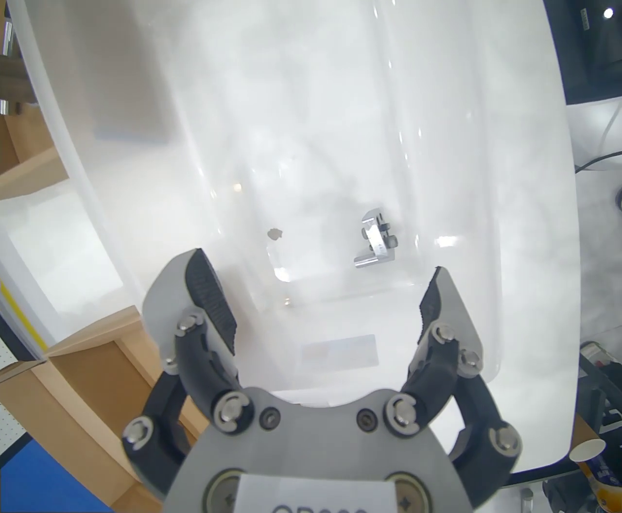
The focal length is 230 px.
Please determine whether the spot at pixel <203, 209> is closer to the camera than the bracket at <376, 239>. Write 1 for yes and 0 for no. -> 0
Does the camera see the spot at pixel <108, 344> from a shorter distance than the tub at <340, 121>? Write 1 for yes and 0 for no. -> 0
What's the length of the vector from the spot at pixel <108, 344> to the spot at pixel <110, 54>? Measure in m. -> 0.326
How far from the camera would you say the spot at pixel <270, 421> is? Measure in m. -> 0.060
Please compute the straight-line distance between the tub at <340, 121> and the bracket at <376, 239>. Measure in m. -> 0.093
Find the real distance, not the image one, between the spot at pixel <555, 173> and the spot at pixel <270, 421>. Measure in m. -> 0.249
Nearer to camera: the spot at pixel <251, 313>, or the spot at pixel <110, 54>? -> spot at pixel <110, 54>
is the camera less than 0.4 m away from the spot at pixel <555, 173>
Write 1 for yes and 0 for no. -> 1
